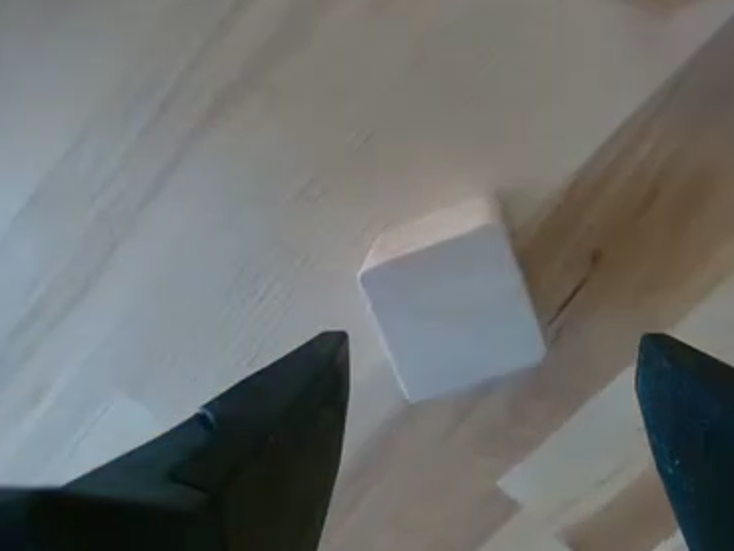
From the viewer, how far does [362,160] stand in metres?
0.143

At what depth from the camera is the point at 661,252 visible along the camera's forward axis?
139 millimetres

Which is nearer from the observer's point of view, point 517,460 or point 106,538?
point 106,538

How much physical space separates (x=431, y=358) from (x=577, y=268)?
0.044m

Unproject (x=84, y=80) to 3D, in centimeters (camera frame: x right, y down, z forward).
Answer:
(-6.1, -4.3, 14.7)

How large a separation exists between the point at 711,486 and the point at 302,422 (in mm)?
53

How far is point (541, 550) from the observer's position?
16.6cm

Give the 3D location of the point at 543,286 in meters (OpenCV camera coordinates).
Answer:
(0.041, 0.003, 0.146)

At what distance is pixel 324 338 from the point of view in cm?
10.4

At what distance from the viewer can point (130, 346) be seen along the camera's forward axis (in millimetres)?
165

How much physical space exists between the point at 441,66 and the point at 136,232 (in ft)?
0.260

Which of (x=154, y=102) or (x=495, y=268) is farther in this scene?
(x=154, y=102)

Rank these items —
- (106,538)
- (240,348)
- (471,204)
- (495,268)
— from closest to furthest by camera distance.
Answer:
(106,538) → (495,268) → (471,204) → (240,348)

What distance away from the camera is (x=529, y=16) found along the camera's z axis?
129 millimetres

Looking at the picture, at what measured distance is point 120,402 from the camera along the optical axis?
0.170 metres

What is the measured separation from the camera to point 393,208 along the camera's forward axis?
0.477ft

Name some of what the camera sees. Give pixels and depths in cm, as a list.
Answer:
- pale wooden cube (451,304): 12.1 cm

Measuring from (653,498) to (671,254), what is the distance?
0.064 m
